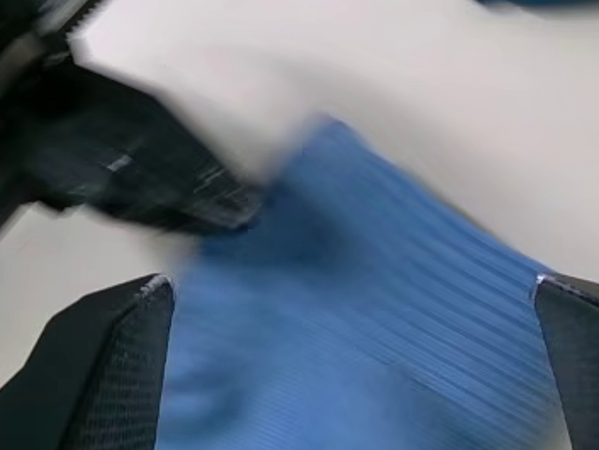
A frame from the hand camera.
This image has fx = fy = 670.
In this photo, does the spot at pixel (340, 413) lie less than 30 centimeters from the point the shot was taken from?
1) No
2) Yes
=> 2
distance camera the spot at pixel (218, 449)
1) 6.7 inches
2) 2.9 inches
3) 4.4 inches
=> 1
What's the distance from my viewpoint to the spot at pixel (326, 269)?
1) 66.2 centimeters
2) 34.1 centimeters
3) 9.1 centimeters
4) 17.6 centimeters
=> 4
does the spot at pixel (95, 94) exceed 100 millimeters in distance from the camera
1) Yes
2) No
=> 1
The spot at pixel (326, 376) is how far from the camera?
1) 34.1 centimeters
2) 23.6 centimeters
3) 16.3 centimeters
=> 3
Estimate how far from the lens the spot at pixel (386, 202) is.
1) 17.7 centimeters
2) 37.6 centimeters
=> 1
